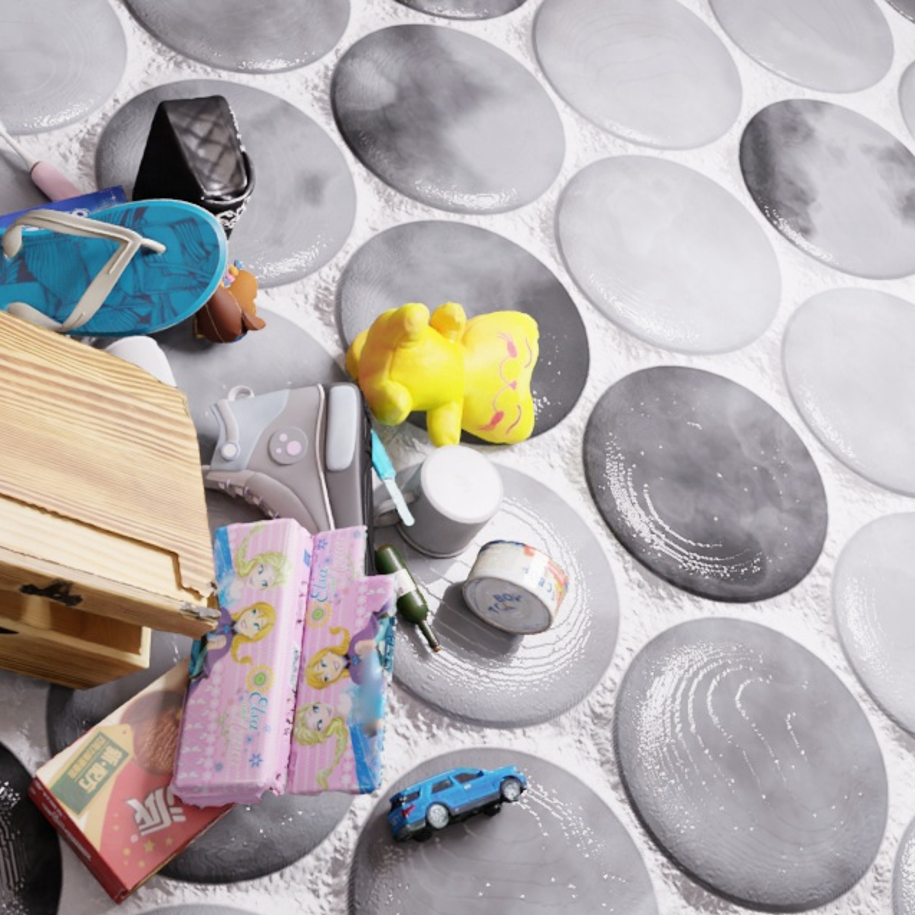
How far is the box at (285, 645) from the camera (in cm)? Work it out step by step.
Edge pixels: (287, 518), (289, 794)
Actual size ≈ 20.9 cm
Size in the image = √((289 − 287)² + (794 − 518)²) = 276 px
Focal length ≈ 1320 px
Distance = focal length × actual size / size in the image = 1320 × 20.9 / 276 = 100.0 cm
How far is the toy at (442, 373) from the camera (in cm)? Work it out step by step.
Edge pixels: (345, 363), (536, 362)
Actual size ≈ 17.9 cm
Size in the image = √((536 − 345)² + (363 − 362)²) = 191 px
Distance = focal length × actual size / size in the image = 1320 × 17.9 / 191 = 123.7 cm
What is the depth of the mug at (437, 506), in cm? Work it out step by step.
Edge pixels: (482, 453), (404, 540)
Actual size ≈ 10.5 cm
Size in the image = √((482 − 404)² + (540 − 453)²) = 117 px
Distance = focal length × actual size / size in the image = 1320 × 10.5 / 117 = 118.5 cm
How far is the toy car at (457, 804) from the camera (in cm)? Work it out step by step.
Edge pixels: (387, 820), (524, 775)
Actual size ≈ 11.7 cm
Size in the image = √((524 − 387)² + (820 − 775)²) = 144 px
Distance = focal length × actual size / size in the image = 1320 × 11.7 / 144 = 107.2 cm
